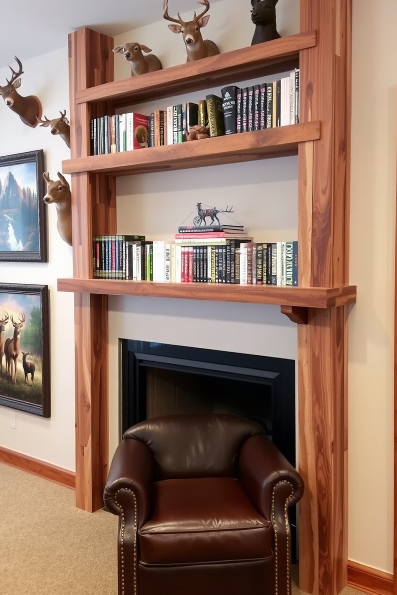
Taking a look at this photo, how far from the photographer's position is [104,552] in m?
2.75

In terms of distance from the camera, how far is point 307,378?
2376 mm

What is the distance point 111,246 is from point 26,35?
1.30 m

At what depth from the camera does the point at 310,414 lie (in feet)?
7.78

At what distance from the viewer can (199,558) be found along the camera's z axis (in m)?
2.08

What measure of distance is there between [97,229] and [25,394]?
133cm

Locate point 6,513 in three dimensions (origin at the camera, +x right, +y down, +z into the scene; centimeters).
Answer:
(-107, 121, 316)

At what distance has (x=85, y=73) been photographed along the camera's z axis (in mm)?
2998

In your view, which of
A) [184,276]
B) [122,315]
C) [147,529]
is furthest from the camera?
[122,315]

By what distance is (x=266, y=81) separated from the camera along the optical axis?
8.41 ft

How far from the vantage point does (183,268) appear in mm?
2678

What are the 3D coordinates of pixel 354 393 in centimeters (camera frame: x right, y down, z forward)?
(66, 41, 242)

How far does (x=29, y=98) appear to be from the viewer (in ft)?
11.3

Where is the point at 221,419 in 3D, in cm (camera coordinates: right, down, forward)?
(11, 57, 265)

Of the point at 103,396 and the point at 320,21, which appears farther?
the point at 103,396

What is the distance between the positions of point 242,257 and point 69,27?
5.38 ft

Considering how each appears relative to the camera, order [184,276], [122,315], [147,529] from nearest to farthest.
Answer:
[147,529], [184,276], [122,315]

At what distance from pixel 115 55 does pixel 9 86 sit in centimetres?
68

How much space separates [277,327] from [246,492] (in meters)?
0.73

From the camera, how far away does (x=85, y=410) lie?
319 centimetres

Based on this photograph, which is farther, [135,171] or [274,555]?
[135,171]

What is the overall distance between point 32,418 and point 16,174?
159cm
